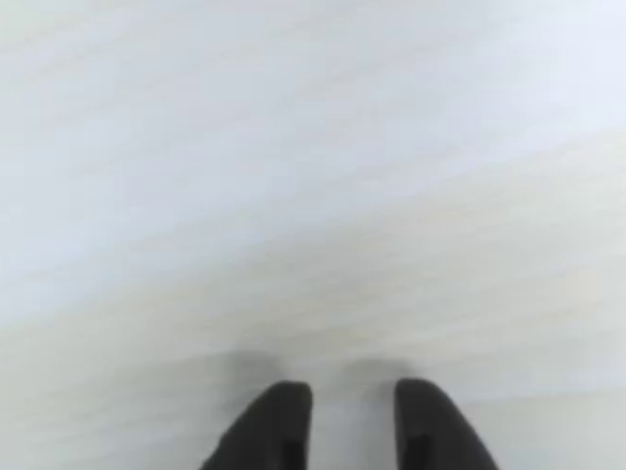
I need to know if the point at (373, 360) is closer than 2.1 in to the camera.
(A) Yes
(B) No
(B) No
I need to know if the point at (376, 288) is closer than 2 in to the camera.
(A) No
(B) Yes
(A) No
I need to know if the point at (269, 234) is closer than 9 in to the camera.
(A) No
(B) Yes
(B) Yes
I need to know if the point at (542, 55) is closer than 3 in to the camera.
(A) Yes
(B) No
(B) No
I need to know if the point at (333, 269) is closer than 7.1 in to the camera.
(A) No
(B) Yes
(B) Yes
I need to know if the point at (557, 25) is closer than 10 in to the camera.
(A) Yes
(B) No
(A) Yes
